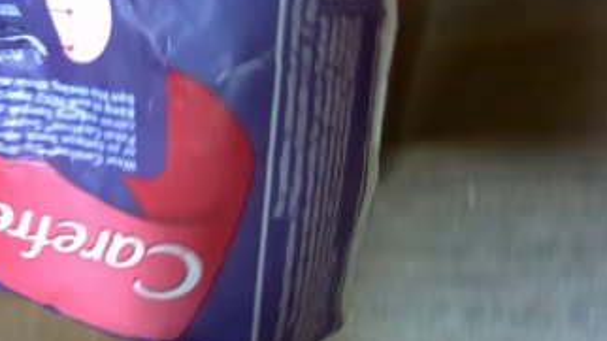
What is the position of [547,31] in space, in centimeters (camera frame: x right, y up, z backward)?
(4.0, 2.4, -11.1)

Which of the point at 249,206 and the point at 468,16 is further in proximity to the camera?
the point at 468,16

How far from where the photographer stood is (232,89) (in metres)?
0.074

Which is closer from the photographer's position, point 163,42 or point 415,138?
point 163,42

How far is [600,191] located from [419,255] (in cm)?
3.4

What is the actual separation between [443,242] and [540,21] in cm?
4.5

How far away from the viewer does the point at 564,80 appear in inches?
4.42

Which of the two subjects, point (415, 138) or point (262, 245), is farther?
point (415, 138)

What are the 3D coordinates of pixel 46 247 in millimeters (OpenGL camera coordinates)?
(-37, -11, -84)

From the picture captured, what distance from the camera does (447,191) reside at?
12.4 cm

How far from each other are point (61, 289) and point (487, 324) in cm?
8.5

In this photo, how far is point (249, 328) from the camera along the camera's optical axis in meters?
0.083

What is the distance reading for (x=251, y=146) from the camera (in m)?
0.077

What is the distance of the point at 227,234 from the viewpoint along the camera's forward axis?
7.9 cm

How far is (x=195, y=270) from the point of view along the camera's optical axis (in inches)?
3.15

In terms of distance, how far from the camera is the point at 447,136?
121mm

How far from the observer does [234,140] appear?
0.076 m

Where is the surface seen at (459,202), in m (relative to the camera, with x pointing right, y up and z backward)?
(0.029, -0.006, -0.124)
